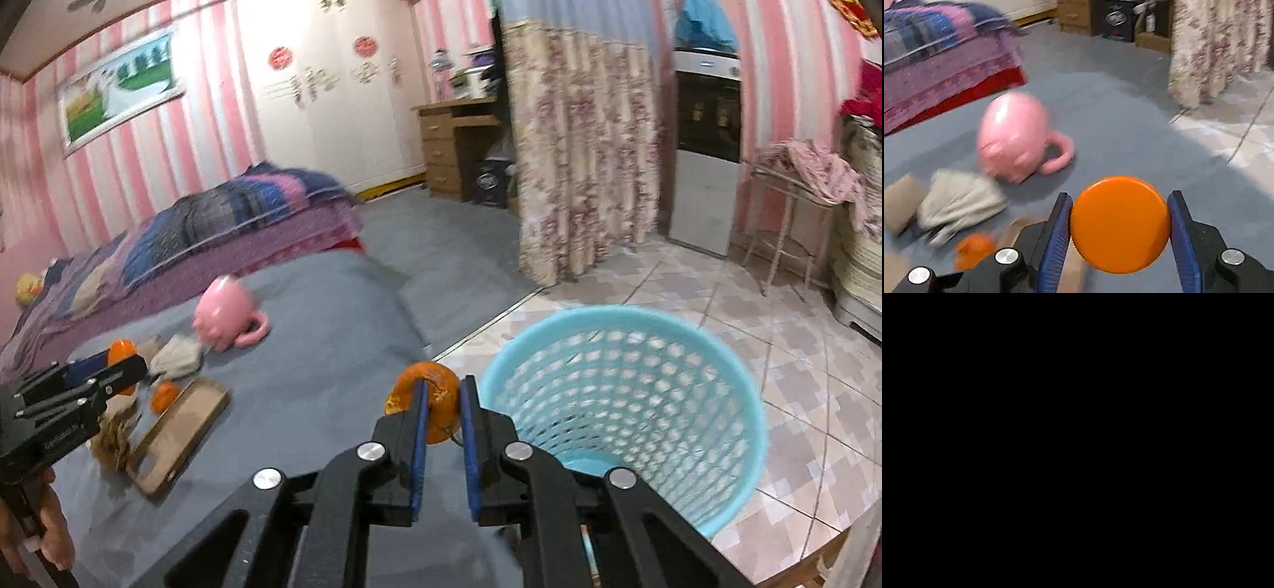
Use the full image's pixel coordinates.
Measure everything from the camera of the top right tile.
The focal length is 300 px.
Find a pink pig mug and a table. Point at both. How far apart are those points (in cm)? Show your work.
Pink pig mug: pixel (1016, 139), depth ≈ 28.1 cm
Table: pixel (1139, 129), depth ≈ 37.8 cm
Gap across the image ≈ 12.6 cm
Depth gap = 37.8 − 28.1 = 9.7 cm
Distance = √(gap across the image² + depth gap²) = √(12.6² + 9.7²) = 15.9 cm
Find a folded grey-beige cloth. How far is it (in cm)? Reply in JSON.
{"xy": [958, 203], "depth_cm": 24.8}
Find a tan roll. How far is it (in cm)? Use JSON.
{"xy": [896, 203], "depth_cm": 23.0}
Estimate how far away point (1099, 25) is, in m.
2.334
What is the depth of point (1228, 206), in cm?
26.8
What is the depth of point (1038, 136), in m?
0.303
